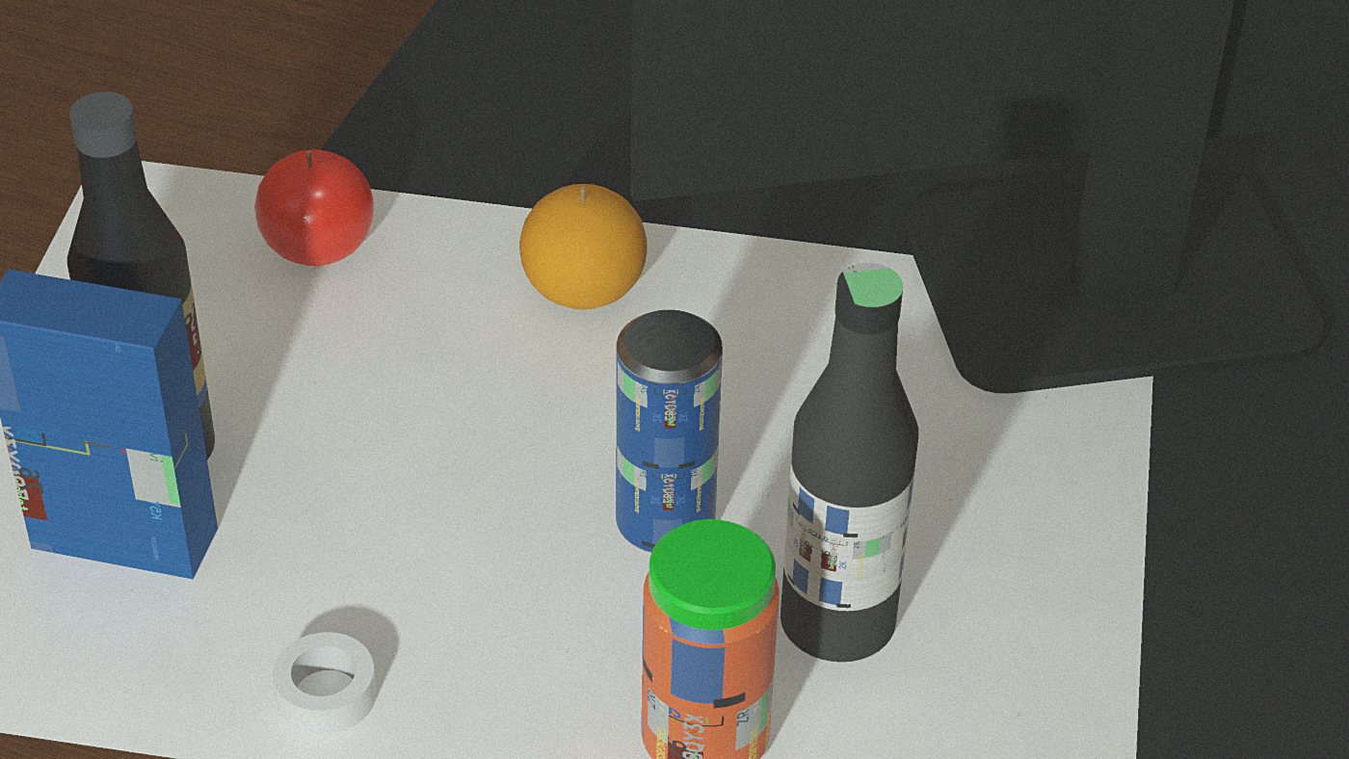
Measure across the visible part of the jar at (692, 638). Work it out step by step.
Actual span ≈ 6.2 cm
Edge pixels: (643, 638), (776, 640)
Span in pixels = √((776 - 643)² + (640 - 638)²) = 133 px
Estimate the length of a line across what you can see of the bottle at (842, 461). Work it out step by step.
Actual span ≈ 5.9 cm
Edge pixels: (791, 456), (914, 468)
Span in pixels = √((914 - 791)² + (468 - 456)²) = 124 px
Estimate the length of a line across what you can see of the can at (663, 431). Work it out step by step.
Actual span ≈ 5.2 cm
Edge pixels: (616, 431), (718, 431)
Span in pixels = 718 - 616 = 102 px
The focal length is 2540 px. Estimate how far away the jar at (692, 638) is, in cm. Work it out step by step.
Depth = focal length × actual span / span in pixels = 2540 × 6.2 / 133 = 118.4 cm
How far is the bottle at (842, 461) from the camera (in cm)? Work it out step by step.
Depth = focal length × actual span / span in pixels = 2540 × 5.9 / 124 = 120.9 cm
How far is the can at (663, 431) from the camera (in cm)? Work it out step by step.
Depth = focal length × actual span / span in pixels = 2540 × 5.2 / 102 = 129.5 cm
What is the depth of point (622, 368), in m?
1.257
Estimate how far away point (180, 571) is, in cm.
131.7
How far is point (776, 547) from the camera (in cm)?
134.3
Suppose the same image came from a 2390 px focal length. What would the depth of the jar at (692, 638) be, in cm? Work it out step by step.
Depth = focal length × actual span / span in pixels = 2390 × 6.2 / 133 = 111.4 cm
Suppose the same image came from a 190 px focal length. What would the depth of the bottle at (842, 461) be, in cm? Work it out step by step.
Depth = focal length × actual span / span in pixels = 190 × 5.9 / 124 = 9.0 cm
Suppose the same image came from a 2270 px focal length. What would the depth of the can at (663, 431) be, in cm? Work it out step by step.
Depth = focal length × actual span / span in pixels = 2270 × 5.2 / 102 = 115.7 cm
